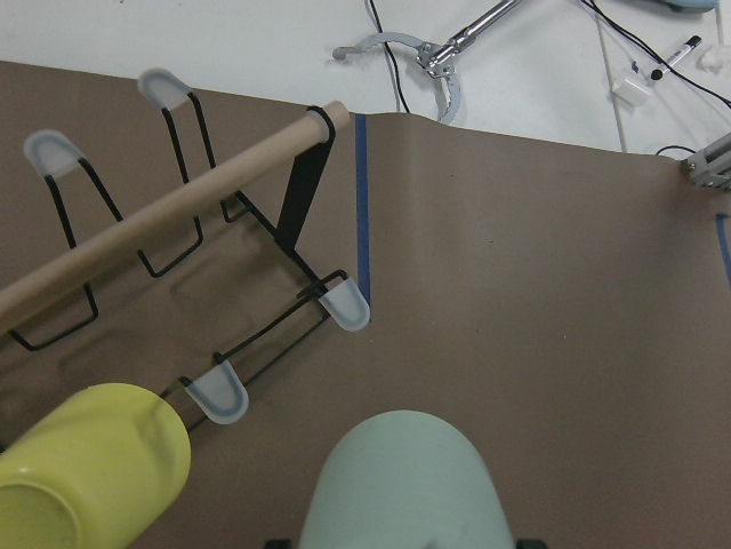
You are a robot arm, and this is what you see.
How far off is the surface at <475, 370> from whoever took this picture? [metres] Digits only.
0.436
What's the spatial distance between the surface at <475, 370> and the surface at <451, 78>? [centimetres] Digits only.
39.4
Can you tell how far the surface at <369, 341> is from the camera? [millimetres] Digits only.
419
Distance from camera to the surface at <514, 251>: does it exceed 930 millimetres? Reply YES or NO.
NO
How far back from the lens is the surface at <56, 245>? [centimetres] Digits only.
37.5
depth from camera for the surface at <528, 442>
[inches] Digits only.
16.9
